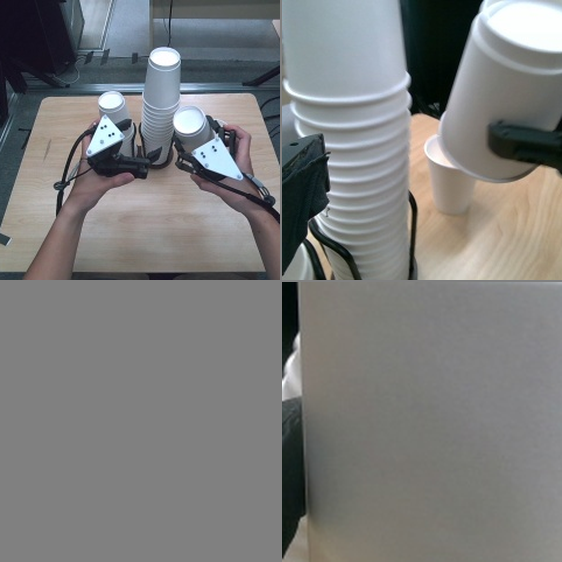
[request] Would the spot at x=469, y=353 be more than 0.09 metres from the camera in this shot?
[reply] no
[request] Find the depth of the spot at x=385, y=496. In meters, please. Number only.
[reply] 0.057
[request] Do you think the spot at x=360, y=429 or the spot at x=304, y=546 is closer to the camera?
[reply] spot at x=360, y=429
